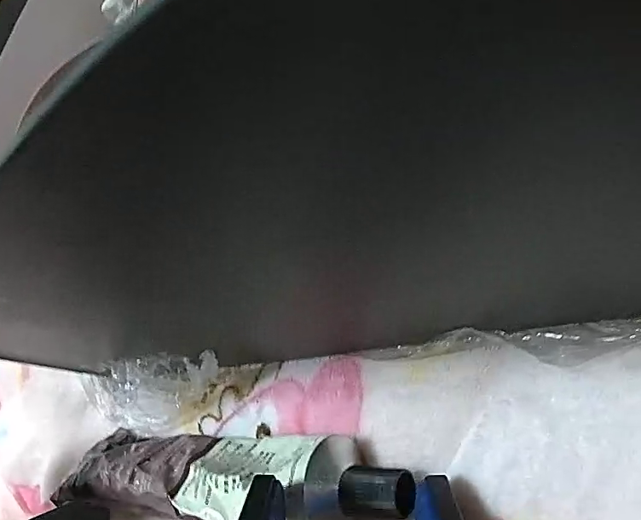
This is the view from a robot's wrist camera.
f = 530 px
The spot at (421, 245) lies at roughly 6.9 cm from the camera.
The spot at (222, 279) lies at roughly 8.7 cm from the camera.
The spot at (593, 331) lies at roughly 9.4 cm from the camera.
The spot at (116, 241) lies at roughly 7.2 cm from the camera.
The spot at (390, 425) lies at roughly 11.6 cm from the camera.
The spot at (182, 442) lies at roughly 15.6 cm from the camera.
